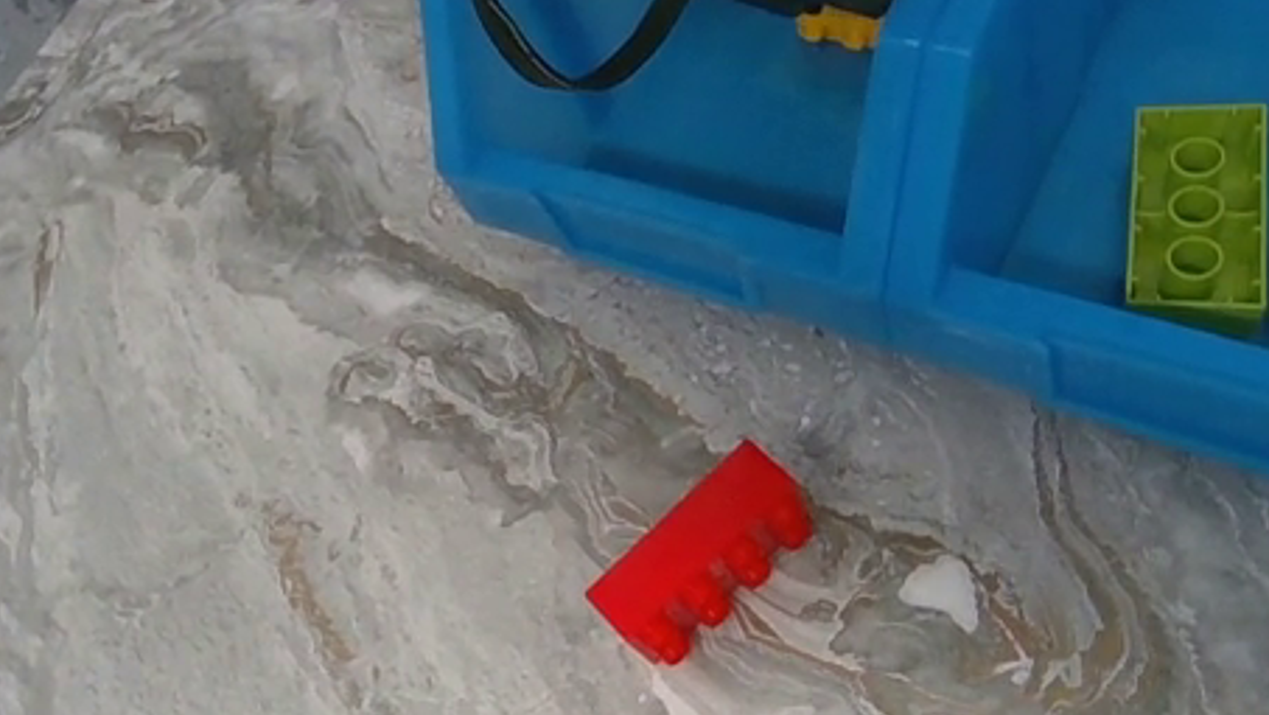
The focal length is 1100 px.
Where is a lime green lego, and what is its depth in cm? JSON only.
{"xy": [1200, 267], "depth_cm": 29.2}
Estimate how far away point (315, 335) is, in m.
0.424
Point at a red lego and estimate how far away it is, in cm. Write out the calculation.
Position in the image: (712, 548)
Edge pixels: (625, 634), (788, 476)
Span in the image = sqrt((788 - 625)^2 + (634 - 476)^2) = 227 px
Real span: about 6.2 cm
Depth = focal length * real span / span in the image = 1100 * 6.2 / 227 = 30.0 cm
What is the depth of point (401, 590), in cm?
36.2
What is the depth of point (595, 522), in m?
0.347
